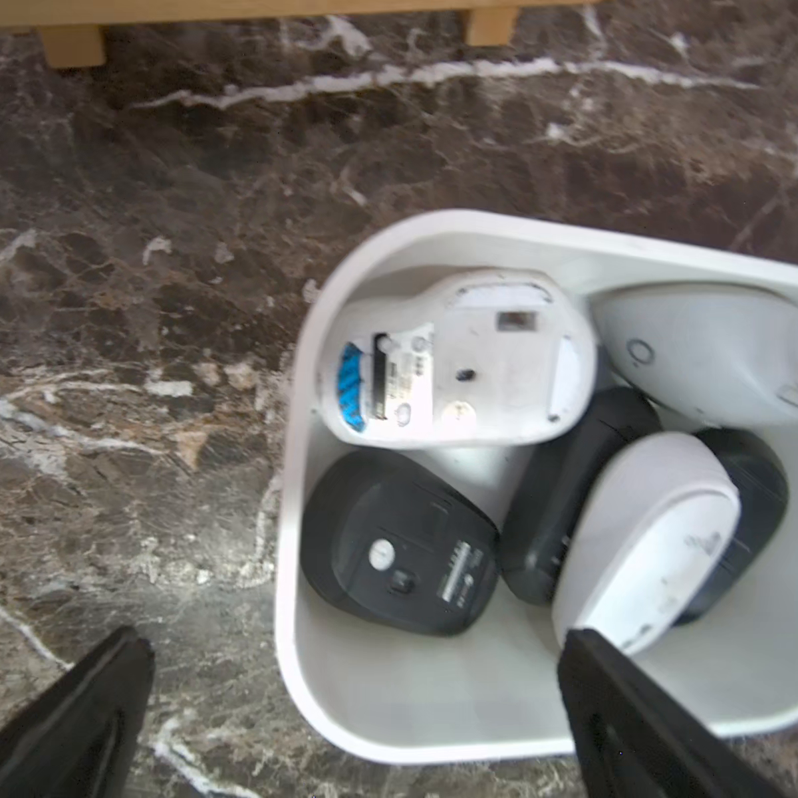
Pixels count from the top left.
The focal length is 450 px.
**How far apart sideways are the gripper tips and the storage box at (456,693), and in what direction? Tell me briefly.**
Estimate: 3.6 cm right.

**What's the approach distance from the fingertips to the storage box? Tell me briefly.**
Looks like 3.6 cm.

